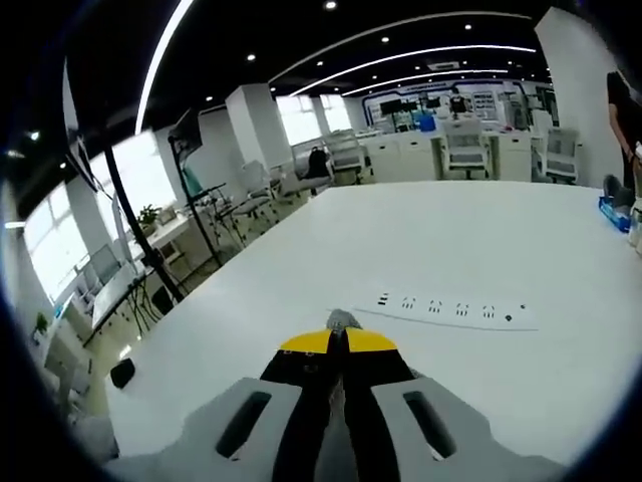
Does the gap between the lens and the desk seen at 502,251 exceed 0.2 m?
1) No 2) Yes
2) Yes

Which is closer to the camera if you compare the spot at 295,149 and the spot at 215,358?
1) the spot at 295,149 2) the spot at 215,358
2) the spot at 215,358

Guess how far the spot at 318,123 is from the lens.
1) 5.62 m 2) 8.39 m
1) 5.62 m

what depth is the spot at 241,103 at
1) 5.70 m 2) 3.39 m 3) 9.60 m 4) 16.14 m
2) 3.39 m

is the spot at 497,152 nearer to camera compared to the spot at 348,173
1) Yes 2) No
1) Yes

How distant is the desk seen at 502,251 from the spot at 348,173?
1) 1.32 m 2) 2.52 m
2) 2.52 m

